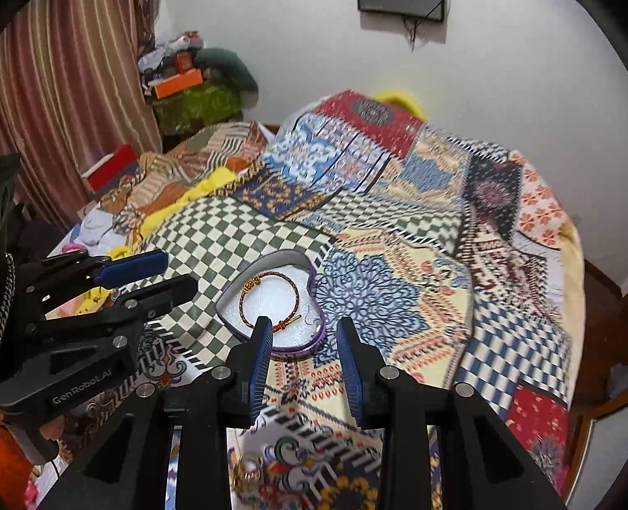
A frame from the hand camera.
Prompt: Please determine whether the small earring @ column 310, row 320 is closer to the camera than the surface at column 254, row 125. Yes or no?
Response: yes

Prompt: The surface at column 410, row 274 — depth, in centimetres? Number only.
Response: 26.4

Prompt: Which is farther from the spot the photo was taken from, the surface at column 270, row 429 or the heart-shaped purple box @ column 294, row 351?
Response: heart-shaped purple box @ column 294, row 351

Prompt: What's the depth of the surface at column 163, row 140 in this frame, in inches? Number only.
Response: 56.3

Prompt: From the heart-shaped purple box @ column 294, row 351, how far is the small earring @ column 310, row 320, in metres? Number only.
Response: 0.033

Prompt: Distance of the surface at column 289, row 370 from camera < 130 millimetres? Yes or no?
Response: no

